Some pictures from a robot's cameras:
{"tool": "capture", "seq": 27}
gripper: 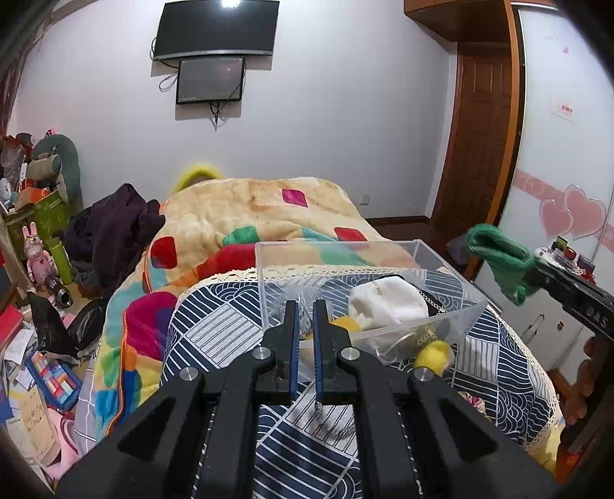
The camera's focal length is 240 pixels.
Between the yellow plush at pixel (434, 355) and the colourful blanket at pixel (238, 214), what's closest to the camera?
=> yellow plush
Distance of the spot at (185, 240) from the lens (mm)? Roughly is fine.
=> 559
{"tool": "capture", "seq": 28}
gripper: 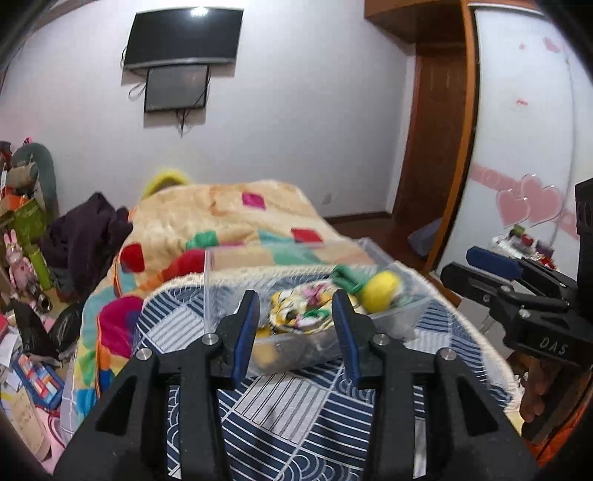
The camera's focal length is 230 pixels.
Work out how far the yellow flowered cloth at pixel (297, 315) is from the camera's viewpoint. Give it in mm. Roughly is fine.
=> 192
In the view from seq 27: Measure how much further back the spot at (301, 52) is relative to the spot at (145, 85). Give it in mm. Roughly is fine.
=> 241
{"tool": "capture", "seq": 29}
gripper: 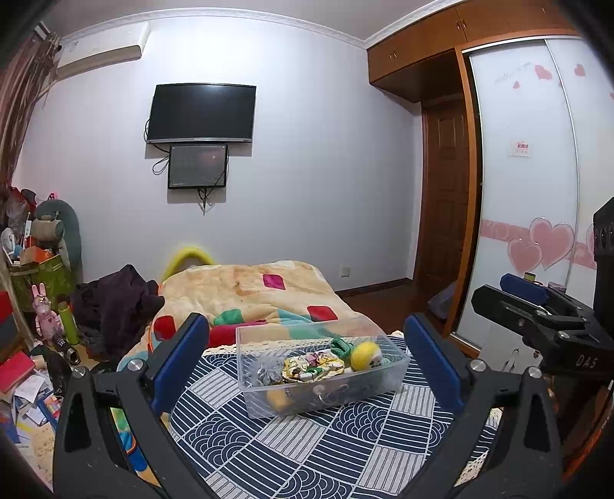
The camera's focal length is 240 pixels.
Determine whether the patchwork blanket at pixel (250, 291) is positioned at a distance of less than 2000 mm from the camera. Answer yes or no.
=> yes
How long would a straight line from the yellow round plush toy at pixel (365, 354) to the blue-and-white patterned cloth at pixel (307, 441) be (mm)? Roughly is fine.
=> 147
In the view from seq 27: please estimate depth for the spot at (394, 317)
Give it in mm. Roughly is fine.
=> 217
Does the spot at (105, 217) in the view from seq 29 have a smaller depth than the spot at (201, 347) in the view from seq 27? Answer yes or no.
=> no
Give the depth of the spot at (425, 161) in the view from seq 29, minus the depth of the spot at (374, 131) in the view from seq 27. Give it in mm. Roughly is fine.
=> 463
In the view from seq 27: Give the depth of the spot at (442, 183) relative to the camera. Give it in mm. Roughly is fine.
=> 1999
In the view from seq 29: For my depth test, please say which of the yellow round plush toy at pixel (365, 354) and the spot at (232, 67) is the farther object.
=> spot at (232, 67)
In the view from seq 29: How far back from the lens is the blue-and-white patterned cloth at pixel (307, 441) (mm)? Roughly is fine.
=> 235
